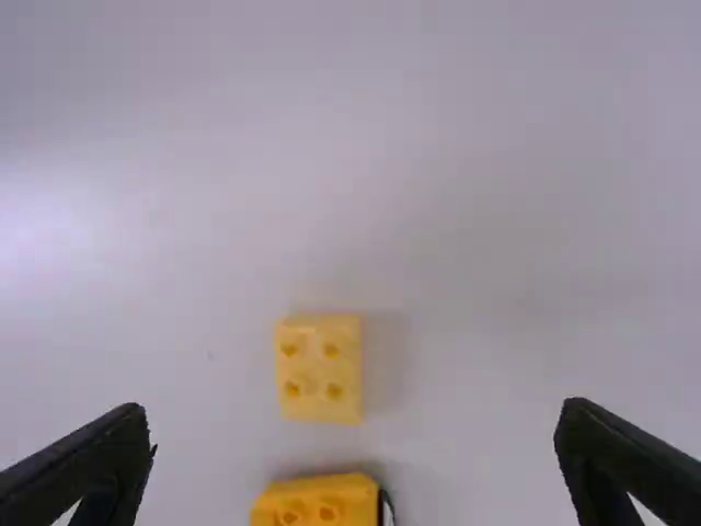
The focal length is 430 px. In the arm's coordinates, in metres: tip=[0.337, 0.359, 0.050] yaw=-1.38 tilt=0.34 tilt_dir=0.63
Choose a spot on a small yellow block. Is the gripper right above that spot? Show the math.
Small yellow block: at (319, 370)
Spot straight below the gripper: (386, 322)
Offset right in the image ≈ -0.025 m
Offset up in the image ≈ -0.015 m
Image right, in the arm's axes = (cos(yaw), sin(yaw)) = (cos(-1.38), sin(-1.38)) = (0.190, -0.982)
Image up, in the arm's axes = (-sin(yaw), cos(yaw)) = (0.982, 0.190)
Move = offset right × image right + offset up × image up = -0.025 × (0.190, -0.982) + (-0.015) × (0.982, 0.190) = (-0.019, 0.022) m
New position = tip + move = (0.337, 0.359) + (-0.019, 0.022) = (0.318, 0.381) m
Length of the move = √((-0.019)² + 0.022²) = 0.029 m
Lined up (within 0.02 m)? 0.029 ≥ 0.02, so no
